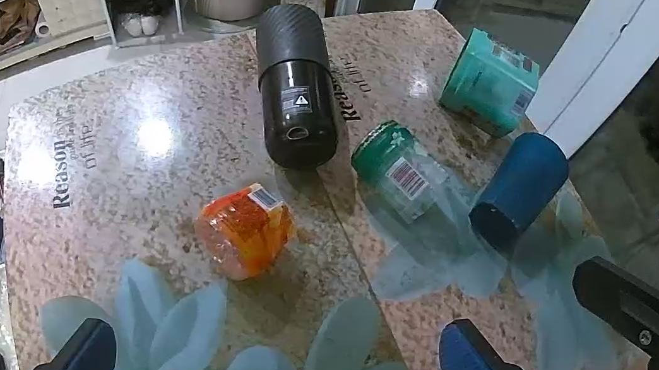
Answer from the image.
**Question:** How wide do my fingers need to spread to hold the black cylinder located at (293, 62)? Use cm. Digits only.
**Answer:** 6.8

